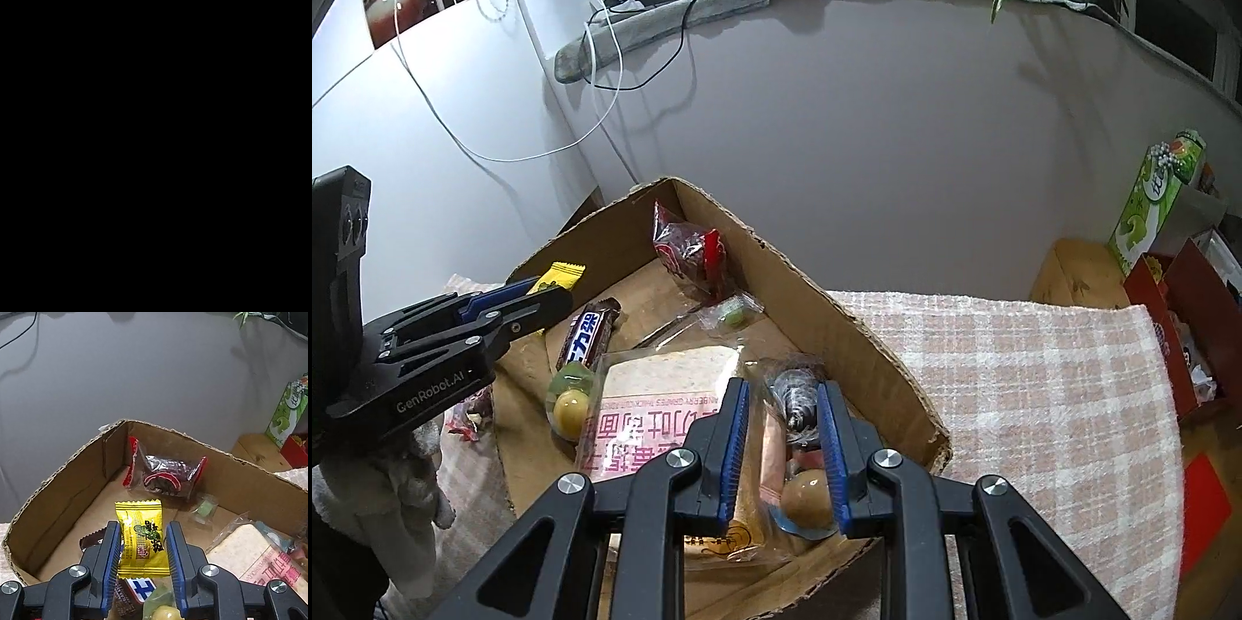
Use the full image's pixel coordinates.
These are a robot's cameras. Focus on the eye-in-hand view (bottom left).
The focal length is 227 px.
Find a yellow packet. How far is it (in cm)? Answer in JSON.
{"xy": [143, 538], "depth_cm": 11.4}
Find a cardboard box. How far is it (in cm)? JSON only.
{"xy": [60, 483], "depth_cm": 16.1}
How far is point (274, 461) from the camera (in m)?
0.712
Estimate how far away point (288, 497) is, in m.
0.187
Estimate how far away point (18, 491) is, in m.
0.669
